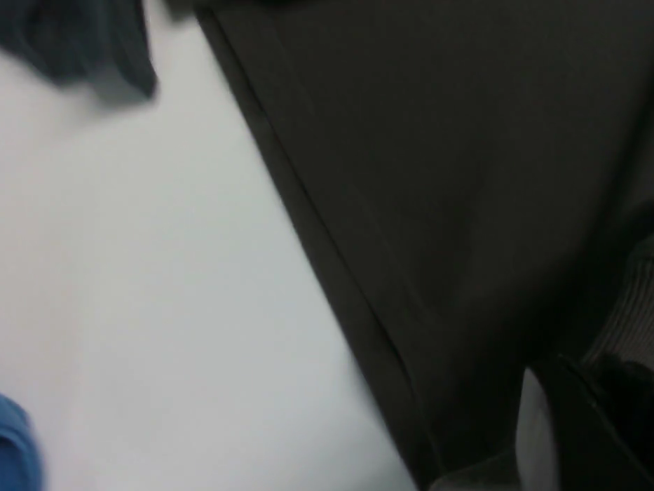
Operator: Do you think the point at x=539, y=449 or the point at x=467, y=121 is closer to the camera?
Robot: point at x=539, y=449
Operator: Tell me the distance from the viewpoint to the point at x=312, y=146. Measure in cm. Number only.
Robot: 29.7
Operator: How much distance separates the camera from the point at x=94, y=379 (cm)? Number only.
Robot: 29.3
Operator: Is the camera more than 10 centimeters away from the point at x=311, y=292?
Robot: Yes
